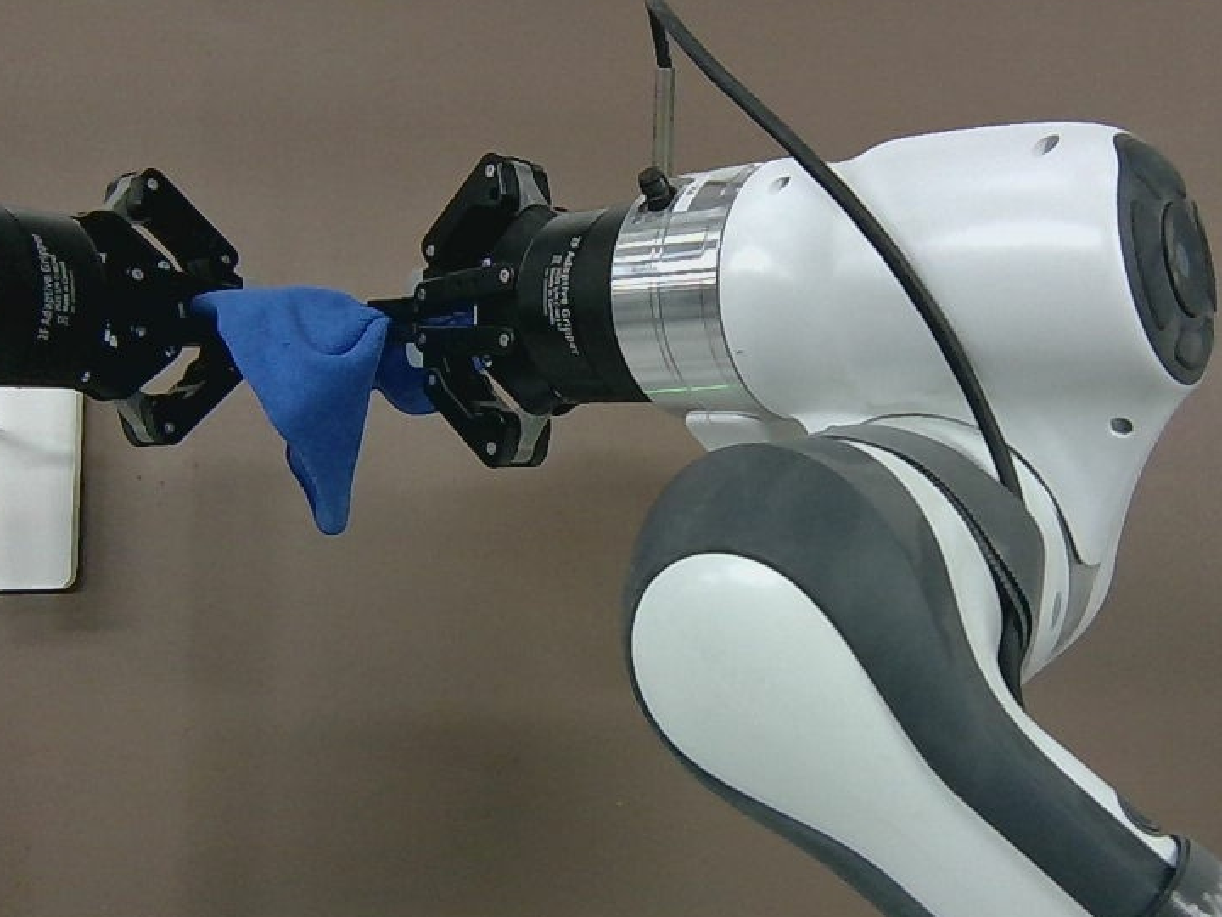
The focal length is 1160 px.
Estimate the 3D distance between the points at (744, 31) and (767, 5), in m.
0.026
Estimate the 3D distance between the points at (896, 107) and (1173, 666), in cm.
46.4
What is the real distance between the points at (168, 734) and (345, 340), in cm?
46.2
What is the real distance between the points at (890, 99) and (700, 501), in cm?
67.5
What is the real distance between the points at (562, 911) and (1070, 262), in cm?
66.4
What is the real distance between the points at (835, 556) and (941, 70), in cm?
71.4
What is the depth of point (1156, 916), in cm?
25.7
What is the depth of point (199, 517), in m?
0.842
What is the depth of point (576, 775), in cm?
83.9
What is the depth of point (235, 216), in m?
0.871
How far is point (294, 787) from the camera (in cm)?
83.6
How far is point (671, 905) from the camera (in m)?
0.826
